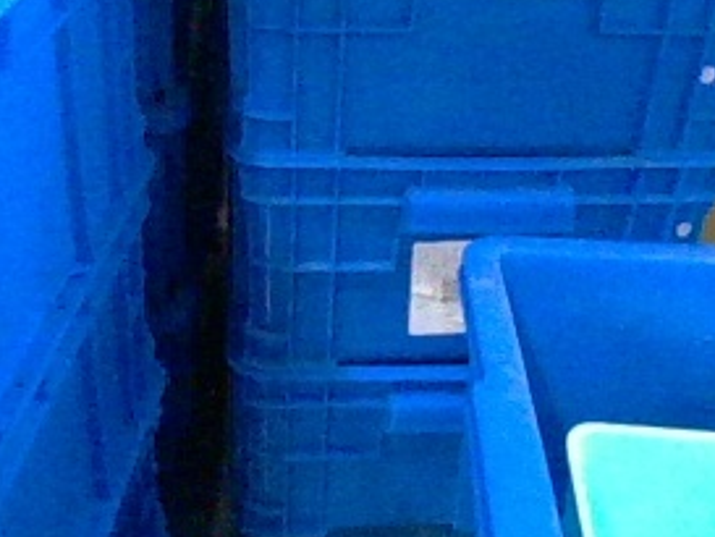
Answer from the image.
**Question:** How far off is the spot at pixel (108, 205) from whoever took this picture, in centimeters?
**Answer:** It's roughly 54.9 centimeters from the lens.

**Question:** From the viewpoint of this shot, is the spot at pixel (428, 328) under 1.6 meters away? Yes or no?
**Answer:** Yes.

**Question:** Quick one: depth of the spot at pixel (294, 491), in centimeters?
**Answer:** Around 77.1 centimeters.

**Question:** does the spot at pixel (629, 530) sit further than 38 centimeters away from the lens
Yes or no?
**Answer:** Yes.

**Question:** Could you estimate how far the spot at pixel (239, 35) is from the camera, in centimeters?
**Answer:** I'd estimate 61.6 centimeters.

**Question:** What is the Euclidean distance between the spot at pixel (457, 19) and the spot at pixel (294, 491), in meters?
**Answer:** Estimated: 0.361 meters.

